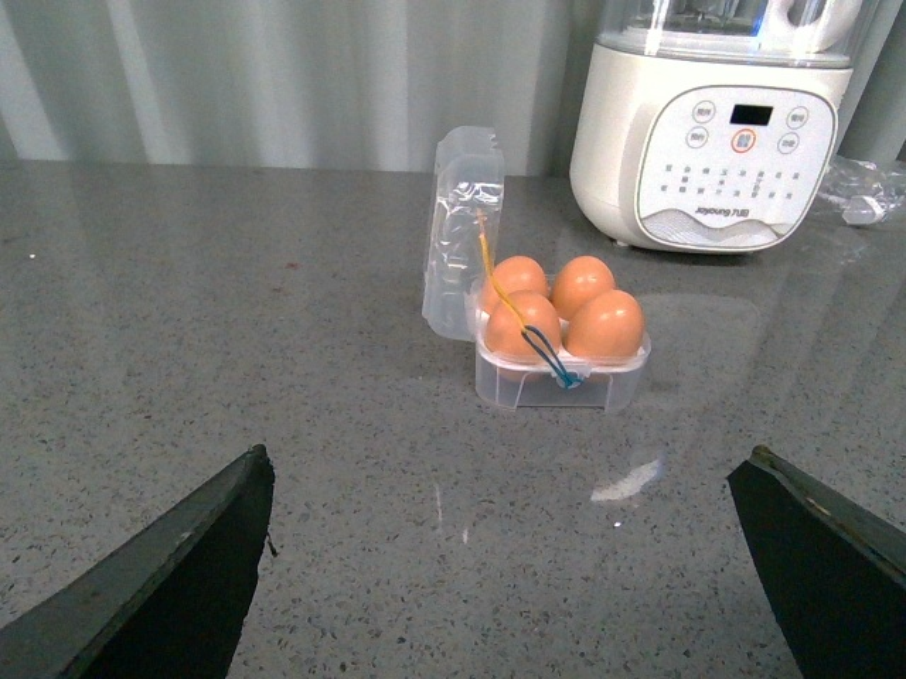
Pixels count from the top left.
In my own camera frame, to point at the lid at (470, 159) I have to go up.
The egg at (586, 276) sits 26.5 centimeters from the gripper's fingertips.
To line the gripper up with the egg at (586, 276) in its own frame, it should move 7.4 centimeters to the right and 6.6 centimeters down.
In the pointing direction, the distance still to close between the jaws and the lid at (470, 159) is 20.1 centimeters.
